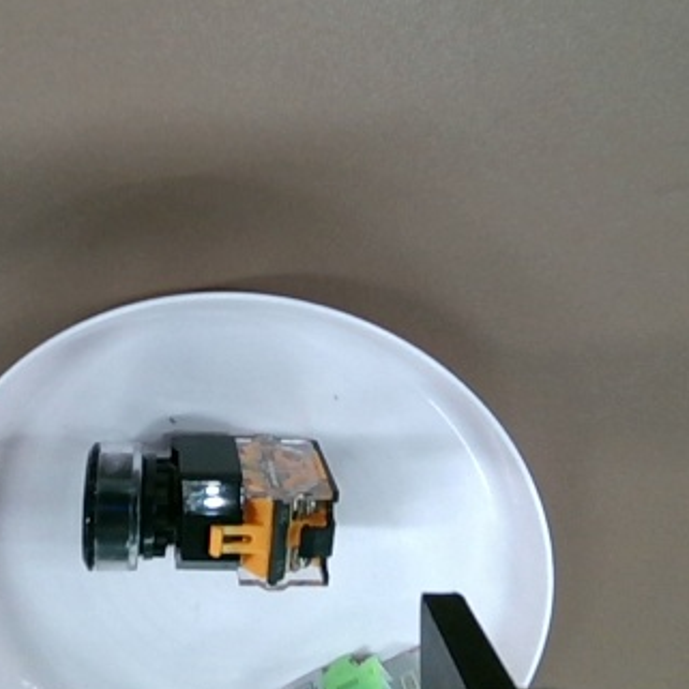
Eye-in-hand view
Q: Estimate the left/right move needed to align the gripper with the plate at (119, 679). Answer in mm. Use a full sentence.
A: The side-to-side move that centers the gripper on the plate is 25 millimetres left.
Q: Along the gripper's own up/down axis, how far is the plate from the gripper's pointing line? Answer in mm. Use a full sentence.
A: The end-effector-frame vertical offset from the gripper line to the plate comes out to 76 millimetres down.
Q: how far do I still have to push forward to be even with the plate
Answer in mm. Use a full sentence.
A: The fingertips would come level with the plate after a forward move of 103 millimetres.
